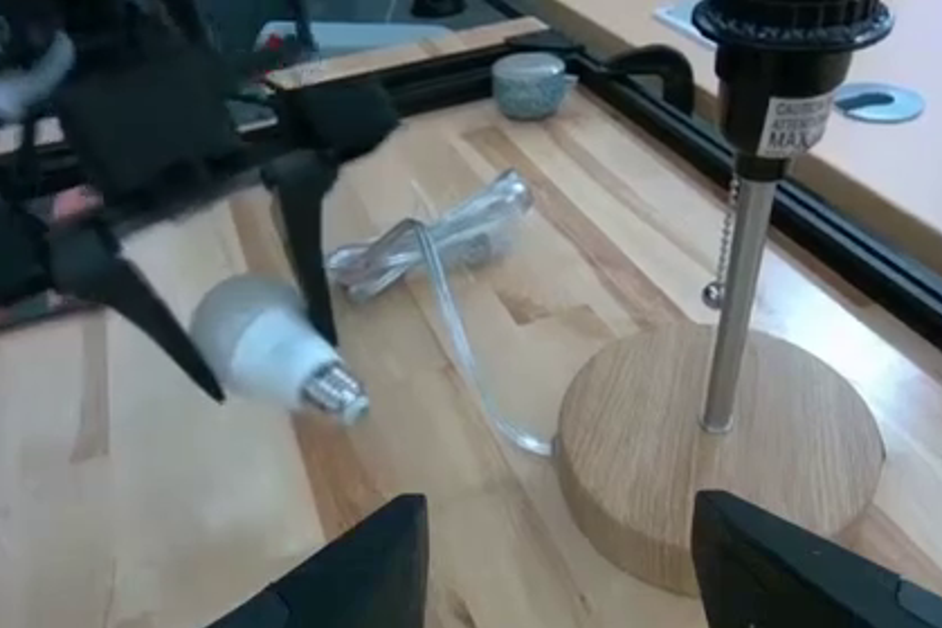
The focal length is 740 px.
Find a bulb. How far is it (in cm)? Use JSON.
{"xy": [275, 361], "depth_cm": 32.6}
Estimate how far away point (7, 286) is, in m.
0.284
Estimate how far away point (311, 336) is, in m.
0.335
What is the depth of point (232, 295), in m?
0.338
